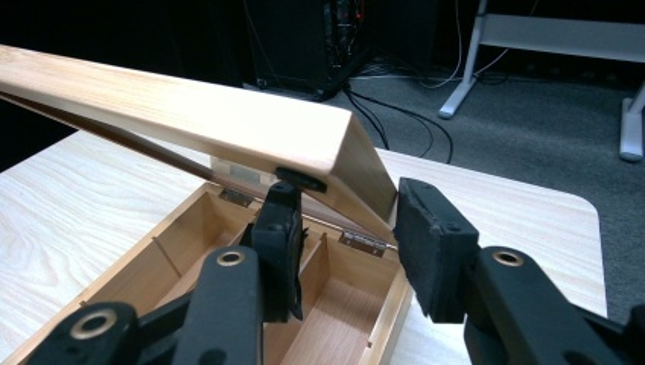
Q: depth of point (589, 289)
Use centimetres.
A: 30.7 centimetres.
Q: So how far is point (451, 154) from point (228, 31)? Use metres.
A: 1.242 metres.
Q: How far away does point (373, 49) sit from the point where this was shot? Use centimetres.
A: 223.8 centimetres.
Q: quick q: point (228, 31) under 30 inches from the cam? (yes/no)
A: No.
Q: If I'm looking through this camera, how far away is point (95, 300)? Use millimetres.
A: 260 millimetres.
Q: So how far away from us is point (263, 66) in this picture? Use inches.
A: 73.3 inches.
